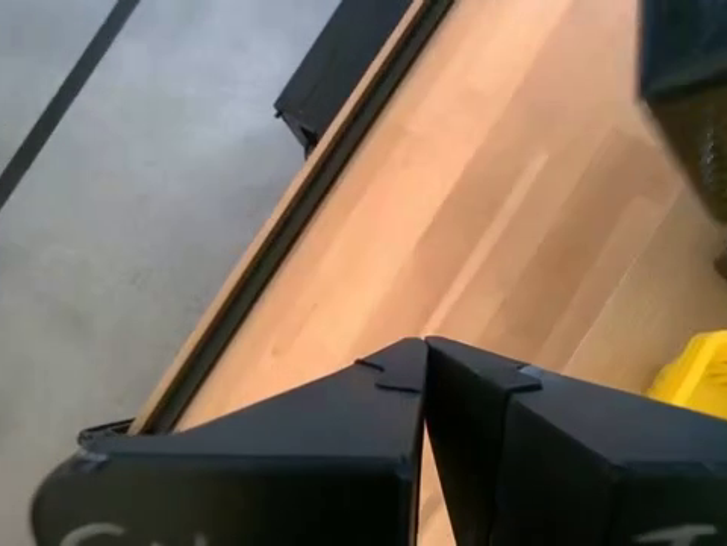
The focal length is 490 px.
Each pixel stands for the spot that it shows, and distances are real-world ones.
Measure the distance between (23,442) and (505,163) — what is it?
1.526 meters

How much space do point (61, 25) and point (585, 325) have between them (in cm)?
193.0

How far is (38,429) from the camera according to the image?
54.04 inches

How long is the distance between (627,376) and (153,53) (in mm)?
1702

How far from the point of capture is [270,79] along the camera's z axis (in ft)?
4.806

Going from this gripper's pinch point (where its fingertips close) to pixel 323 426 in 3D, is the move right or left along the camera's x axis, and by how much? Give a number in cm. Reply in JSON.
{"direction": "left", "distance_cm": 1.8}

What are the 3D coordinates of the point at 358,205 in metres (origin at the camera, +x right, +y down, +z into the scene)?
(-0.005, -0.065, 0.475)

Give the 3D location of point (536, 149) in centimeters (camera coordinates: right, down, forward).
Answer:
(16.3, -11.6, 45.5)

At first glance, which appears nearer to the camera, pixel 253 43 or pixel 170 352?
pixel 170 352

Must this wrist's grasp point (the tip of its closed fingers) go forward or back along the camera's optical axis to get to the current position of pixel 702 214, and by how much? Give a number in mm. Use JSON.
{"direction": "forward", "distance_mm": 171}

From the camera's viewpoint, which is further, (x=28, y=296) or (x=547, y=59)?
(x=28, y=296)

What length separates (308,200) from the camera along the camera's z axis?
47.3cm

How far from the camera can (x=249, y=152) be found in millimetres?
1429

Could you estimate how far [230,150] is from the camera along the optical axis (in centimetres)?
144.0

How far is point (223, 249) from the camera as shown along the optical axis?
1.379m

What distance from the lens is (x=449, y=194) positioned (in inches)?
18.19

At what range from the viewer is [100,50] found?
5.269 ft

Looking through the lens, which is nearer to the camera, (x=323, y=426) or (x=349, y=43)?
(x=323, y=426)

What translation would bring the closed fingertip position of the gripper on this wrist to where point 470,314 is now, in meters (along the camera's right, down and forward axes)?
(0.082, 0.017, 0.328)

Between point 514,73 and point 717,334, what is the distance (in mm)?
347

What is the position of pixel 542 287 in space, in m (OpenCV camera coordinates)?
(0.160, 0.013, 0.430)

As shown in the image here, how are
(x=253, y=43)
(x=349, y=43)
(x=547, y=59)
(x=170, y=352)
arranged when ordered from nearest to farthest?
(x=547, y=59)
(x=349, y=43)
(x=170, y=352)
(x=253, y=43)

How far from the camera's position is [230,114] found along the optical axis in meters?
1.466

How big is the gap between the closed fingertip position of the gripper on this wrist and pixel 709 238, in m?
0.254

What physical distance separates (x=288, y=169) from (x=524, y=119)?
39.75 inches

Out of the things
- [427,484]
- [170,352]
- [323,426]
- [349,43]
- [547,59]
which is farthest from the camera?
[170,352]

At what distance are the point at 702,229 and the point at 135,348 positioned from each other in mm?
1385
